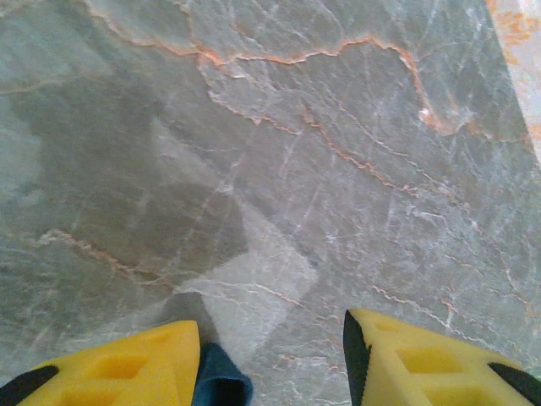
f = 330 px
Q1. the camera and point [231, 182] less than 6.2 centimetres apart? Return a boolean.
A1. False

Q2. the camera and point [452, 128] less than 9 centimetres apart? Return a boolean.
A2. False

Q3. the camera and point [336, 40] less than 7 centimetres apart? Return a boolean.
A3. False

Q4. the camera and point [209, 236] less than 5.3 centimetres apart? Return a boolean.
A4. False

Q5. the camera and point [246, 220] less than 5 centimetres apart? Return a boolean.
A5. False

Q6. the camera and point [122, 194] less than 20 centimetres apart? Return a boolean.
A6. True

